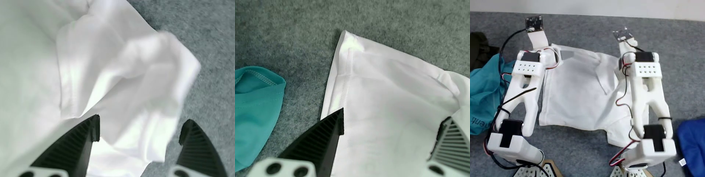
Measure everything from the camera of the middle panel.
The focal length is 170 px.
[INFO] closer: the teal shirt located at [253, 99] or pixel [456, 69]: teal shirt located at [253, 99]
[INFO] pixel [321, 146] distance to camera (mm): 91
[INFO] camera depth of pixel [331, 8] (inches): 9
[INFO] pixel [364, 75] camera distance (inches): 8
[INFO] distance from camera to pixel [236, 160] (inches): 7
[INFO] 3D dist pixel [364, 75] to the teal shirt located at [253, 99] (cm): 13
